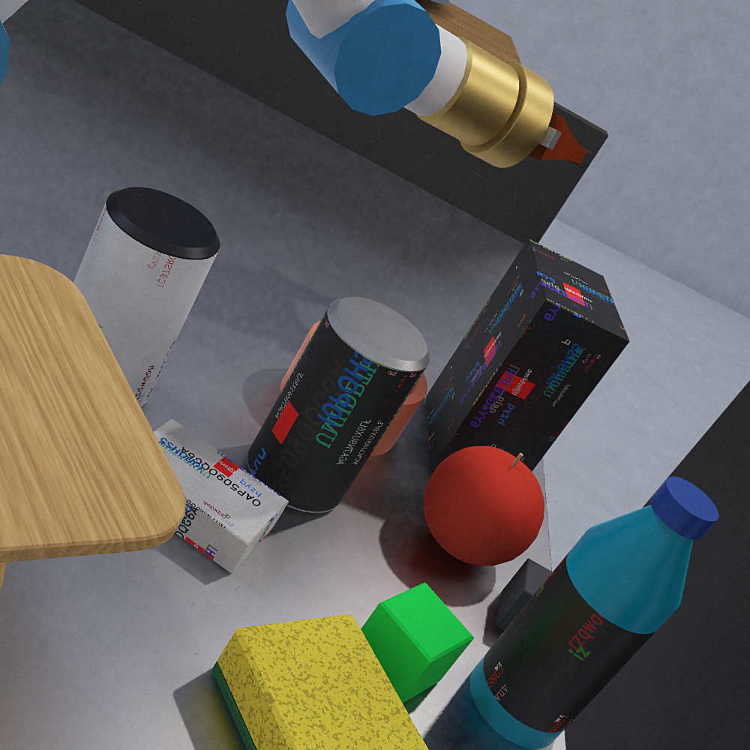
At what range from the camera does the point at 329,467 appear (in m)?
0.590

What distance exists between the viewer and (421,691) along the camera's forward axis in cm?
53.9

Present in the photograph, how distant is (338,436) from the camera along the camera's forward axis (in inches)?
22.75

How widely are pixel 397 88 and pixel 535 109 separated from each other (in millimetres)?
115

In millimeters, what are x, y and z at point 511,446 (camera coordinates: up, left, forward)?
(-50, -96, 707)

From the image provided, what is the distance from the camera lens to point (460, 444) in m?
0.707

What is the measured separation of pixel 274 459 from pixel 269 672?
0.162 meters

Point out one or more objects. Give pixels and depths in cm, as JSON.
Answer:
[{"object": "cube", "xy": [415, 640], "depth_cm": 51.0}]

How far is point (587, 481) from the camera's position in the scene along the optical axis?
2.344 meters

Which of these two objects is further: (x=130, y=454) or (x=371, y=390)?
(x=371, y=390)

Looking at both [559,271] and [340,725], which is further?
[559,271]

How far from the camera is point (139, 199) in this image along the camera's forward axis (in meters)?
0.558

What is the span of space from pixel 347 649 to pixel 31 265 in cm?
24.2

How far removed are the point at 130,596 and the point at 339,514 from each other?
16.6 cm

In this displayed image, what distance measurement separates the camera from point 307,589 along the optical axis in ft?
1.844

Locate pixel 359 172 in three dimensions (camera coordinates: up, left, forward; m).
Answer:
(0.227, 0.017, 1.136)

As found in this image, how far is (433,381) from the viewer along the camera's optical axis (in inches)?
32.59

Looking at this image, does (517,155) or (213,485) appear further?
(517,155)
